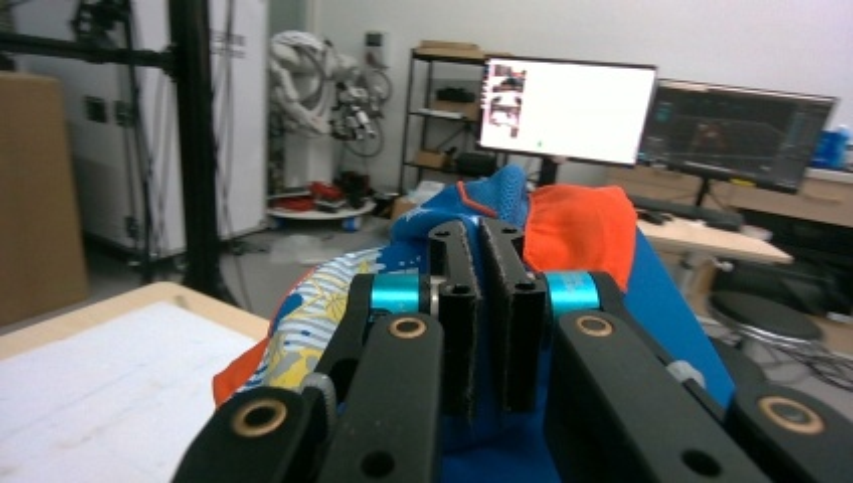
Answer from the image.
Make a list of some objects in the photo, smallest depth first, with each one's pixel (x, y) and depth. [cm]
wooden desk: [115, 389], 47.7 cm
black round stool: [757, 318], 135.8 cm
wooden desk: [676, 234], 138.5 cm
black computer monitor: [769, 139], 149.1 cm
black keyboard: [713, 218], 158.1 cm
cardboard box: [43, 270], 161.9 cm
black computer monitor: [544, 107], 165.2 cm
white cabinet: [111, 180], 193.5 cm
cardboard box: [401, 206], 270.7 cm
cardboard box: [459, 51], 295.9 cm
cardboard box: [471, 111], 303.0 cm
cardboard box: [435, 159], 317.0 cm
metal shelving rack: [467, 125], 330.1 cm

